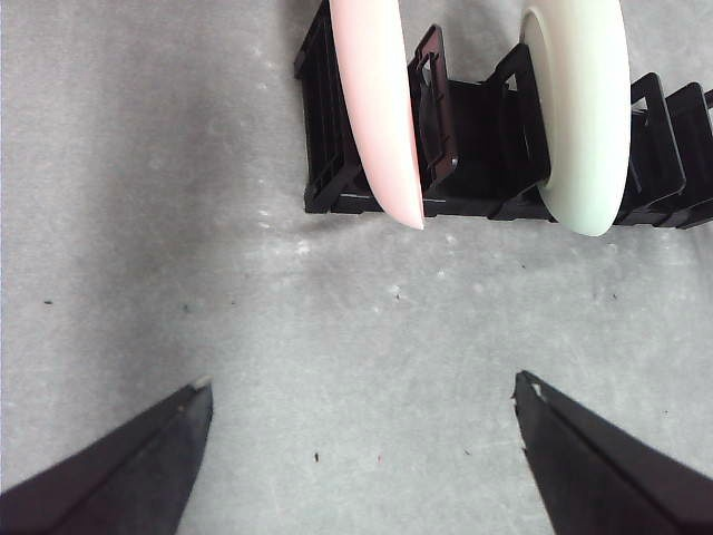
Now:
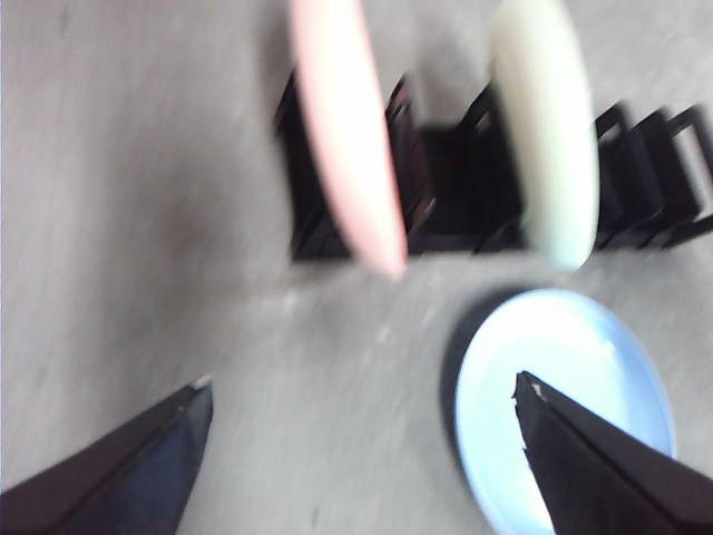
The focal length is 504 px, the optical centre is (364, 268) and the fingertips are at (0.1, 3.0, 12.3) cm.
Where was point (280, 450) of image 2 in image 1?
[284, 395]
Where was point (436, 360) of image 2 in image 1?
[445, 319]
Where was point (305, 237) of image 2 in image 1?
[321, 186]
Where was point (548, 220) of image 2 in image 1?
[569, 190]
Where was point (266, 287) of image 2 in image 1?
[279, 234]
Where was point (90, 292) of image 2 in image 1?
[98, 225]
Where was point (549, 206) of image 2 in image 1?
[572, 177]
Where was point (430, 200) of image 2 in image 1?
[452, 158]
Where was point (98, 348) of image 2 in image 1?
[105, 281]
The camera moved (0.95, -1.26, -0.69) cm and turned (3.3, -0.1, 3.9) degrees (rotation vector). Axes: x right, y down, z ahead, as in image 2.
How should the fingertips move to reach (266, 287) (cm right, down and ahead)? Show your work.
In image 1: (279, 234)
Lens distortion: small
Corrected for the turn = (279, 234) rotated by (-3.3, 0.1, -3.9) degrees = (279, 269)
Disparity in y = 269 − 287 = -18 px
Pixels from centre = 269 − 268 = 1 px
Depth = (focal length × move down − pixels from centre × move ahead) / disparity = (504 × (-1.26) − 1 × (-0.69)) / (-18) = (-635.04 − (-0.69)) / (-18) = -634.35 / (-18) = 35.2 cm
Right of the camera = (x − centre x) × depth / focal length = (266 − 364) × 35.2 / 504 = -6.8 cm
Down from the camera = (y − centre y) × depth / focal length = (287 − 268) × 35.2 / 504 = 1.3 cm
Offset = (right, down, depth) − fingertips = (-6.8, 1.3, 35.2) − (0.1, 3.0, 12.3) = (-6.9, -1.7, 22.9) cm
Is that point where the fingertips would close? no
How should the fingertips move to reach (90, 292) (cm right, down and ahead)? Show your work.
In image 1: (98, 225)
Lens distortion: small
Corrected for the turn = (98, 225) rotated by (-3.3, 0.1, -3.9) degrees = (98, 272)
Disparity in y = 272 − 292 = -20 px
Pixels from centre = 272 − 268 = 4 px
Depth = (focal length × move down − pixels from centre × move ahead) / disparity = (504 × (-1.26) − 4 × (-0.69)) / (-20) = (-635.04 − (-2.76)) / (-20) = -632.28 / (-20) = 31.6 cm
Right of the camera ≈ -17.0 cm
Down from the camera ≈ 1.5 cm
Offset = (right, down, depth) − fingertips = (-17.0, 1.5, 31.6) − (0.1, 3.0, 12.3) = (-17.1, -1.5, 19.3) cm
Is that point where the fingertips would close? no
